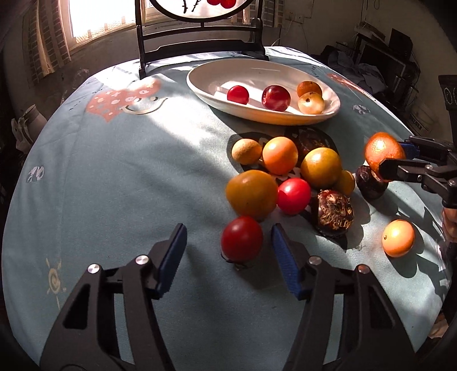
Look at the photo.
Q: For the log: distance between the light blue cloth at x=114, y=185 and the red tomato at x=241, y=238 in centimeters?
A: About 13.2 cm
Q: To grasp the red tomato, what opening width is needed in centimeters?
A: About 2.8 cm
